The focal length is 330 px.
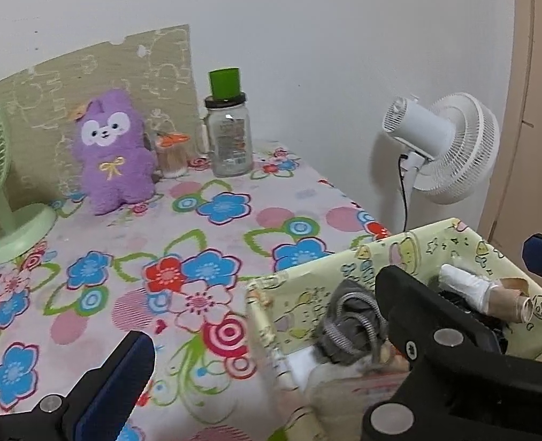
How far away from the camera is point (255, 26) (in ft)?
1.944

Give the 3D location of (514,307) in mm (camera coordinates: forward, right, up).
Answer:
(176, 167, -58)

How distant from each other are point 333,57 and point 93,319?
27.37 inches

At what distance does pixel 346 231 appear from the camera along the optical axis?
0.421 metres

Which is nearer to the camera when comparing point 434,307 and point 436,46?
point 434,307

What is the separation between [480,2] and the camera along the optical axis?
70.8 centimetres

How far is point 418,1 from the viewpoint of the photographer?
0.666 metres

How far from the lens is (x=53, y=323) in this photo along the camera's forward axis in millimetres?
314

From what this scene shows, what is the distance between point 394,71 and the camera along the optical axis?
29.76 inches

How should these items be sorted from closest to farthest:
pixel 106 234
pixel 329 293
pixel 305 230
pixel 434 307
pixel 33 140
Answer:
pixel 434 307 → pixel 329 293 → pixel 305 230 → pixel 106 234 → pixel 33 140

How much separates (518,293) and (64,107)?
0.723m

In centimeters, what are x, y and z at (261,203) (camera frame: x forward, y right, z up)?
(49.7, -1.5, 2.6)

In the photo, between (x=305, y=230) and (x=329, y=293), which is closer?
(x=329, y=293)

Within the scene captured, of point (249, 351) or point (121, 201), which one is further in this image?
point (121, 201)

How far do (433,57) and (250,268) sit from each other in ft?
2.649

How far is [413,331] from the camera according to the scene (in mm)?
75

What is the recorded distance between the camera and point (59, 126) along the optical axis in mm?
535

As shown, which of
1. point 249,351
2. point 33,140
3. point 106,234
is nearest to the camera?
point 249,351

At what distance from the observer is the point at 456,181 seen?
0.636 m

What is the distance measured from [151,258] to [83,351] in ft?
0.508

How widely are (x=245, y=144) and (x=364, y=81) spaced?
1.283ft

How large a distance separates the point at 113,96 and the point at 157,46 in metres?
0.125

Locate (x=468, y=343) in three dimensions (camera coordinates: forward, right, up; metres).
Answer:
(0.058, 0.043, -0.026)
